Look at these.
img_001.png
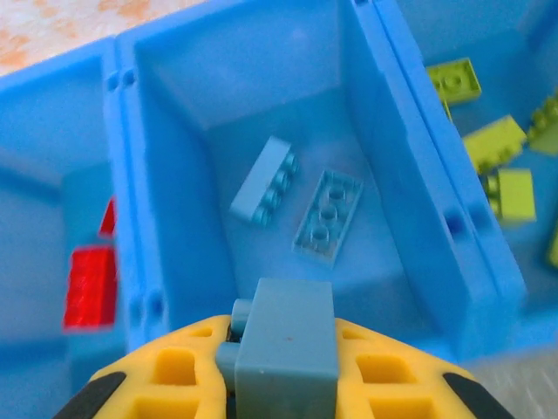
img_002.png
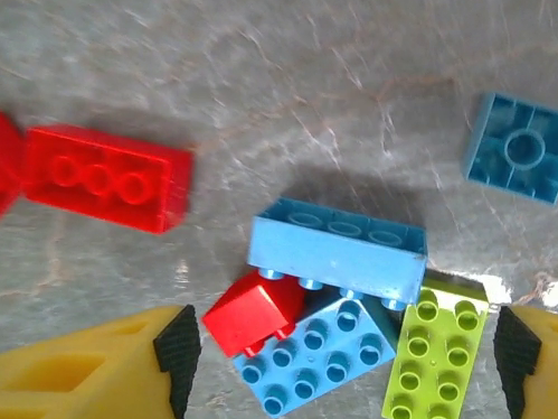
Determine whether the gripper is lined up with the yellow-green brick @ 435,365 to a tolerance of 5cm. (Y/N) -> N.
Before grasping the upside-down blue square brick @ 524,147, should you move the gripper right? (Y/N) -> Y.
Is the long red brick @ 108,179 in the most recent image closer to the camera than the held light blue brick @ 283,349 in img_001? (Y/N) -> N.
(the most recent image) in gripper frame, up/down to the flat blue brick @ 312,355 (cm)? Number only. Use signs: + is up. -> -7.6
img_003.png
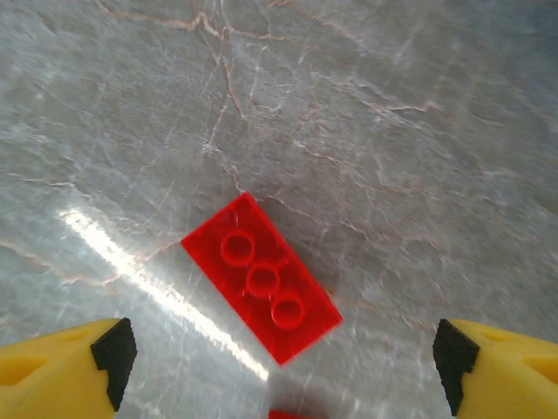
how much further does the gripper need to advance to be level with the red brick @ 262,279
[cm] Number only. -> 4.0
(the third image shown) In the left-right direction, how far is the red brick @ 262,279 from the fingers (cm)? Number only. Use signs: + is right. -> -0.8
